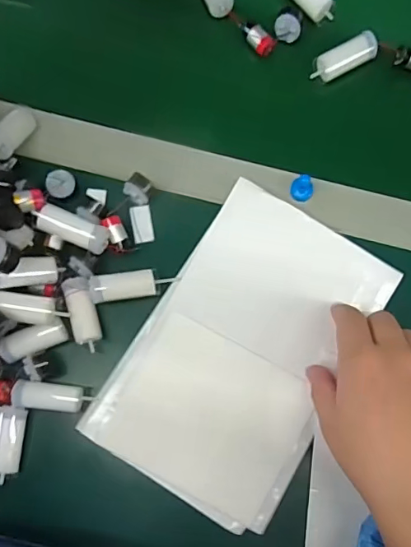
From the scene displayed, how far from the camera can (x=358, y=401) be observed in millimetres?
268

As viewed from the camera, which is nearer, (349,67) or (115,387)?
(115,387)

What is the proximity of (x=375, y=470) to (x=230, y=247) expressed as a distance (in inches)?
8.19

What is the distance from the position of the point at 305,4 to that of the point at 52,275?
310mm

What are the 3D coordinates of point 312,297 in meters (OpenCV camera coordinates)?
(0.087, 0.021, 0.381)

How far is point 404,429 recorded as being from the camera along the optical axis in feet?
0.803

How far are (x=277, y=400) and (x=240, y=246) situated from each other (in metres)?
0.128

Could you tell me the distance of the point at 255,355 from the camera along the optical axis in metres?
0.376

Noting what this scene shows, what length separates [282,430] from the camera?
35.4cm

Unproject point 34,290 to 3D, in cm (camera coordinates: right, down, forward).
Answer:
(-12.9, 1.7, 38.1)

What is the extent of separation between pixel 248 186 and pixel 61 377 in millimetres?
210

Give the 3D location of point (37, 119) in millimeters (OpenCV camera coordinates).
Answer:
(-132, -118, 425)

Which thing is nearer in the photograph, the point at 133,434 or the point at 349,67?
the point at 133,434

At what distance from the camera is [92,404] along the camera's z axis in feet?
1.192

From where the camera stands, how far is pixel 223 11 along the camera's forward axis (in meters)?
0.446

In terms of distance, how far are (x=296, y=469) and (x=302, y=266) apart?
6.35 inches

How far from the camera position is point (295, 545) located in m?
0.328

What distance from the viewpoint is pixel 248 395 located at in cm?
36.9

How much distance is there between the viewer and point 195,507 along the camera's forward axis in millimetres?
340

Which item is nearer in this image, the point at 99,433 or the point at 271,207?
the point at 99,433
